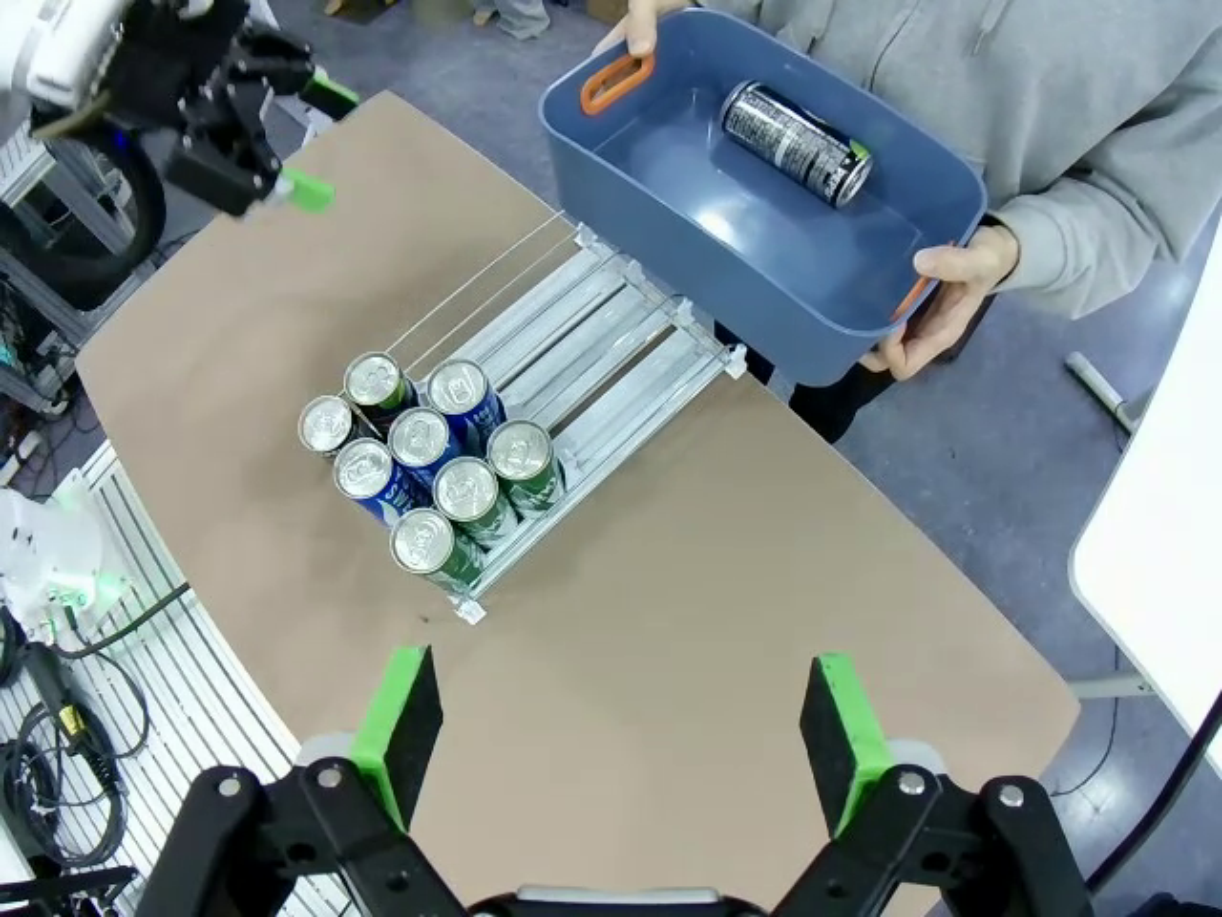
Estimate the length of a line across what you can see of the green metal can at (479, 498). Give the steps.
True size: about 4.6 cm
Endpoints: (456, 525), (495, 480)
Apparent size = sqrt((495 - 456)^2 + (525 - 480)^2) = 60 px
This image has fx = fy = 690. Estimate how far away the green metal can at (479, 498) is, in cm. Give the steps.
Distance from the camera = focal length * true size / apparent size = 690 * 4.6 / 60 = 52.9 cm
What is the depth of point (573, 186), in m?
0.485
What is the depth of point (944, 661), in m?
0.611
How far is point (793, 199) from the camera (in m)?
0.515
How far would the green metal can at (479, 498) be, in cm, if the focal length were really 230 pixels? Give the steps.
Distance from the camera = focal length * true size / apparent size = 230 * 4.6 / 60 = 17.6 cm
